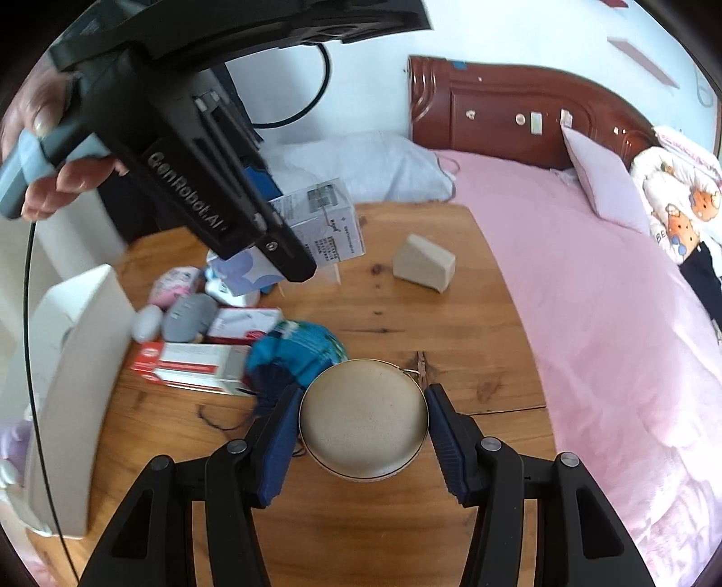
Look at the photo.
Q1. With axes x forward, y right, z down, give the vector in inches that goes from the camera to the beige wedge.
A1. (9.9, 2.1, -1.8)

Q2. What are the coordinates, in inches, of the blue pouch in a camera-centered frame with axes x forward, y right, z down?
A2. (7.5, -1.8, 1.0)

